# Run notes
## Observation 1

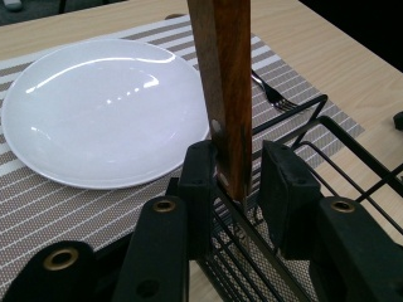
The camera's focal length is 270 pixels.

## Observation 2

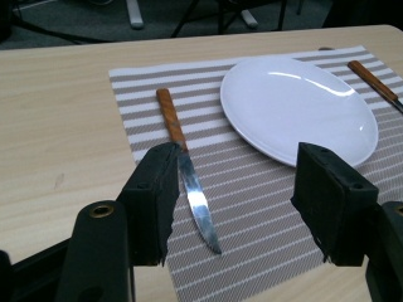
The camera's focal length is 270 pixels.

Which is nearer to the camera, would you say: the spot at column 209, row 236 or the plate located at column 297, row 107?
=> the spot at column 209, row 236
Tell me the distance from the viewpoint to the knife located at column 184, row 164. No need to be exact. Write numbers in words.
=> twenty-eight centimetres
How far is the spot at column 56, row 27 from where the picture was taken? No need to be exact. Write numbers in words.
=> one hundred fifty-five centimetres
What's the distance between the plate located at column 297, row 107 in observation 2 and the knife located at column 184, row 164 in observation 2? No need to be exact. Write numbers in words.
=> eighteen centimetres
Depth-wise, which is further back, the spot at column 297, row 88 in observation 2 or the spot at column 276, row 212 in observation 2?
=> the spot at column 297, row 88 in observation 2
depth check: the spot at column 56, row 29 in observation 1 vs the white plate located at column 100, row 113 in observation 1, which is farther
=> the spot at column 56, row 29 in observation 1
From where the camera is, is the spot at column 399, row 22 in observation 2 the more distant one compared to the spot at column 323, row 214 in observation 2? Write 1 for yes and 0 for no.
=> 1
